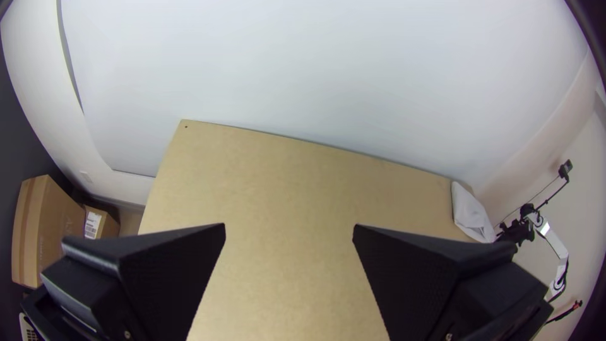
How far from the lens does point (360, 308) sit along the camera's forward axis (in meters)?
0.38

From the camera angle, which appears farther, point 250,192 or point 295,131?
point 295,131

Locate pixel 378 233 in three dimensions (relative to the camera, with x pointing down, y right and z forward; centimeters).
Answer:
(2.5, 3.7, 8.3)

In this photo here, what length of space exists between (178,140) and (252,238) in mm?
306

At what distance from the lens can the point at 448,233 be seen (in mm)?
573

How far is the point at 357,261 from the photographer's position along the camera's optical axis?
1.465 ft

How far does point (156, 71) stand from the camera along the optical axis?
41.3 cm

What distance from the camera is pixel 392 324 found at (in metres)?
0.06

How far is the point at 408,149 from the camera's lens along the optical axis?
664 millimetres

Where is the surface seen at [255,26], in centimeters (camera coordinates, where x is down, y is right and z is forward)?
(-28.8, -6.6, 35.5)

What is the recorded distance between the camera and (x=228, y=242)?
400 millimetres

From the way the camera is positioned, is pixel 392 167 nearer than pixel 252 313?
No

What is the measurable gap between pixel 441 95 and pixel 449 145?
0.842 ft

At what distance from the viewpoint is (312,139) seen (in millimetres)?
632

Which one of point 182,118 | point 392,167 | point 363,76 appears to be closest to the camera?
point 363,76

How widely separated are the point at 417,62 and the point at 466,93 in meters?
0.22

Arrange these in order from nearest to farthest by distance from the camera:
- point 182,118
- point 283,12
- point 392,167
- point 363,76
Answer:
point 283,12 → point 363,76 → point 182,118 → point 392,167

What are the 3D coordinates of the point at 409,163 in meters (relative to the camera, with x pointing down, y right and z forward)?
(-0.035, 0.451, 0.728)

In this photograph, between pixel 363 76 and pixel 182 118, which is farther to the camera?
pixel 182 118

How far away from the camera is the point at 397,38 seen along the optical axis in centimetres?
36.0

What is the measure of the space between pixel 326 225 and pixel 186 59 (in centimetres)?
49.5

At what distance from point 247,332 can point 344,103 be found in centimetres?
55.4

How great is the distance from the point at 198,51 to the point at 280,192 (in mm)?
370
